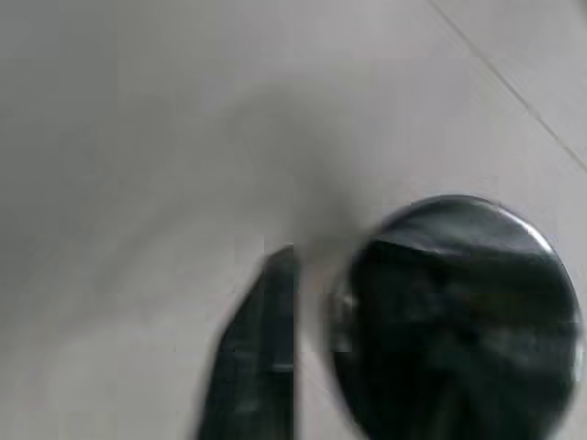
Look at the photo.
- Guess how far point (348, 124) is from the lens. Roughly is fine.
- about 19 cm
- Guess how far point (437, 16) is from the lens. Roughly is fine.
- about 23 cm
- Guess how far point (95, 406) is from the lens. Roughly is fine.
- about 12 cm
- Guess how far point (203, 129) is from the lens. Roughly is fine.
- about 16 cm
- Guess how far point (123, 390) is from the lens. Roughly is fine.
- about 13 cm
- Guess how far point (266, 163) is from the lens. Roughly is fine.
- about 17 cm
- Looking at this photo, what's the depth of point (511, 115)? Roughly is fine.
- about 23 cm
